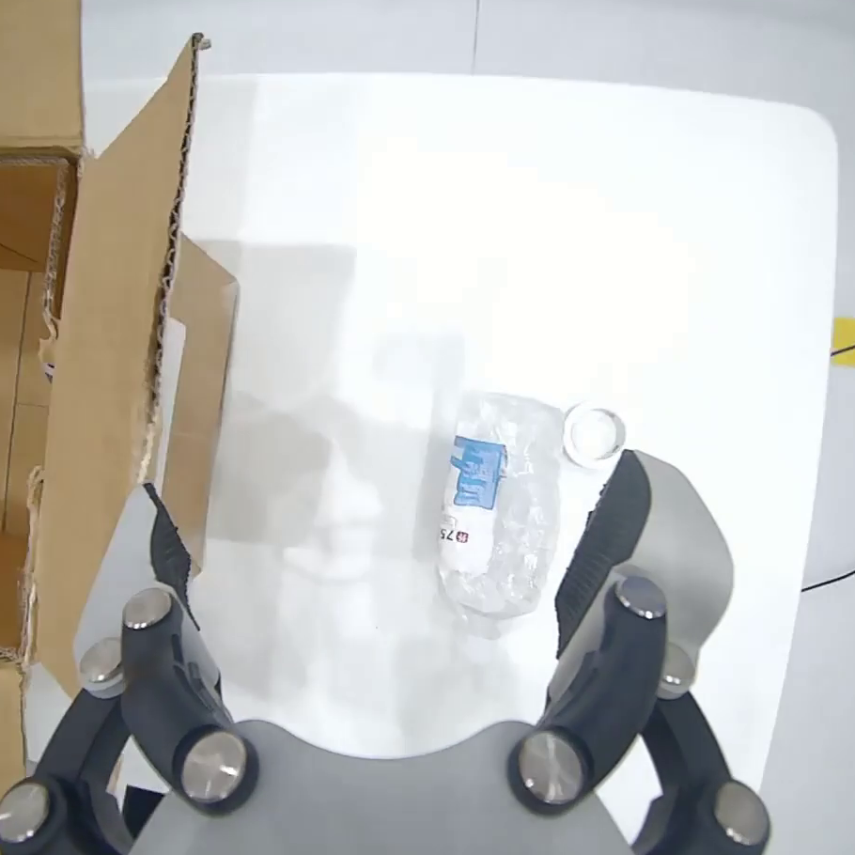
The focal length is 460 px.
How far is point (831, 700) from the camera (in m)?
0.834
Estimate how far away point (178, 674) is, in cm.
7.2
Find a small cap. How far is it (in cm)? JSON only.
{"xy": [595, 433], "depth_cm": 32.8}
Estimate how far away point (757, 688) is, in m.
0.324
